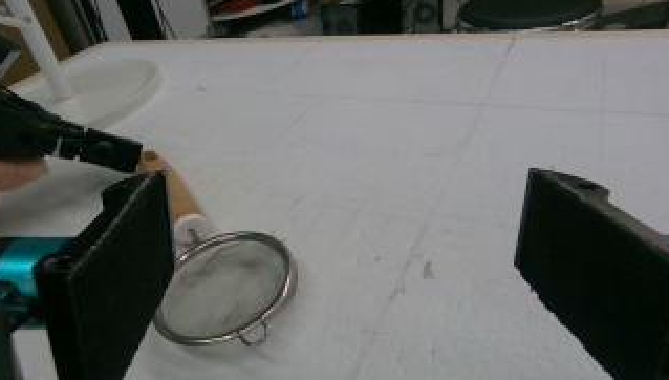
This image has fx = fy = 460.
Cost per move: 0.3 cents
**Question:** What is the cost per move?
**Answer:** The cost per move is 0.3 cents.

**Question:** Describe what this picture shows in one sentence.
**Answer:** Black gripper jaws frame a white tabletop where a mesh strainer with a wooden handle lies beside the left jaw, with a white stand at the upper left and a round black seat in the background.

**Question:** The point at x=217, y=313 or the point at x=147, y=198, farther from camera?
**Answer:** the point at x=217, y=313

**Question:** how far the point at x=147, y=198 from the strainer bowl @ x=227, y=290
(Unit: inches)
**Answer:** 5.8 inches

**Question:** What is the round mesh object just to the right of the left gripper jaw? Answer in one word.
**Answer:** Strainer

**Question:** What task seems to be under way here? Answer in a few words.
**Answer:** Handling a kitchen strainer

